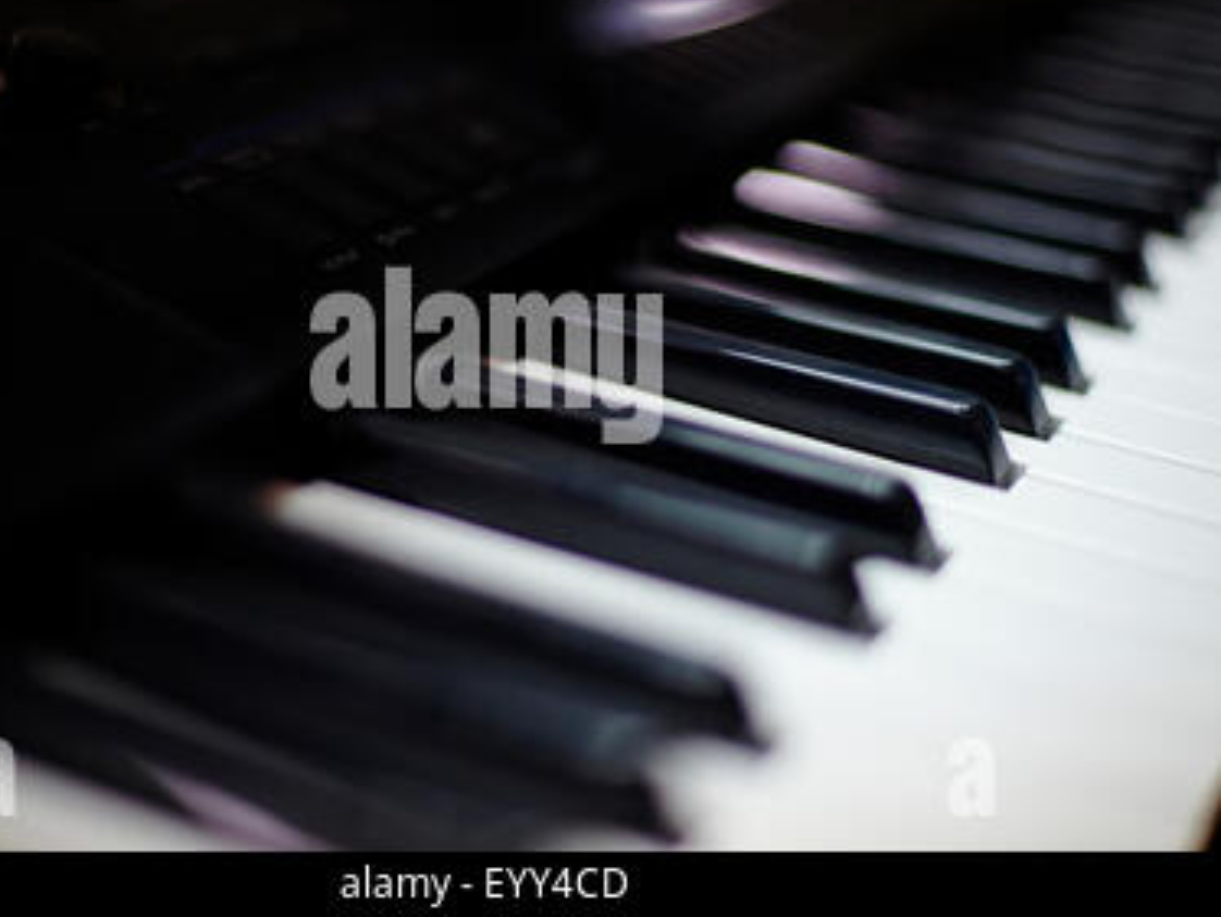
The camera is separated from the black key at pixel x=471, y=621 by 32.8 cm.
